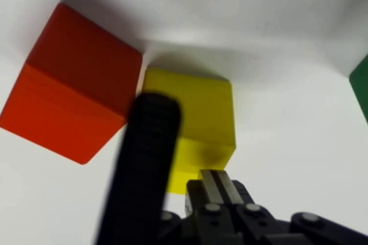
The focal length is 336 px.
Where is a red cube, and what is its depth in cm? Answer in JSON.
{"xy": [63, 82], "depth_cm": 14.4}
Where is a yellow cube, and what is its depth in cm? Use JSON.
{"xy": [209, 107], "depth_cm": 17.8}
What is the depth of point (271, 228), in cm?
11.3
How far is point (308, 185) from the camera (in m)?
0.264
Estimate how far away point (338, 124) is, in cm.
21.1
